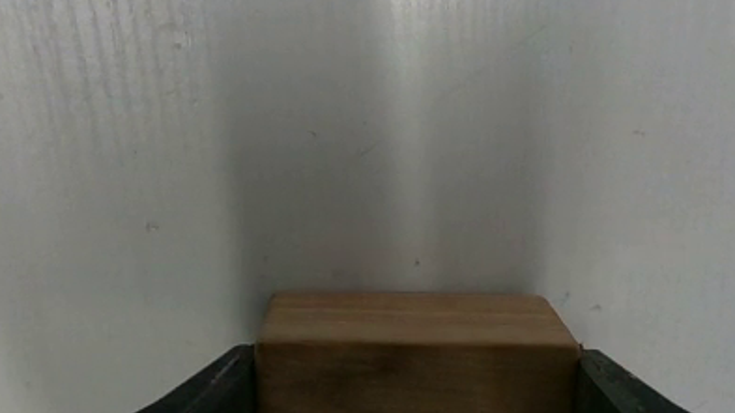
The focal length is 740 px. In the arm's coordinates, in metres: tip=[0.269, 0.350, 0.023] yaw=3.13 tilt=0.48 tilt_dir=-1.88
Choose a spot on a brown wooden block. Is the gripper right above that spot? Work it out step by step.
Brown wooden block: pixel (386, 389)
Going straight down, the gripper lands at: (414, 363)
Error right in the image ≈ -0.007 m
Error up in the image ≈ 0.002 m
Image right, in the arm's axes = (cos(yaw), sin(yaw)) = (cos(3.13), sin(3.13)) = (-1.000, 0.012)
Image up, in the arm's axes = (-sin(yaw), cos(yaw)) = (-0.012, -1.000)
Move = error right · image right + error up · image up = -0.007 · (-1.000, 0.012) + 0.002 · (-0.012, -1.000) = (0.007, -0.002) m
Goal = tip + move = (0.269, 0.350) + (0.007, -0.002) = (0.276, 0.348) m
Distance to move = √(0.007² + (-0.002)²) = 0.007 m
Lined up (within 0.02 m)? 0.007 < 0.02, so yes
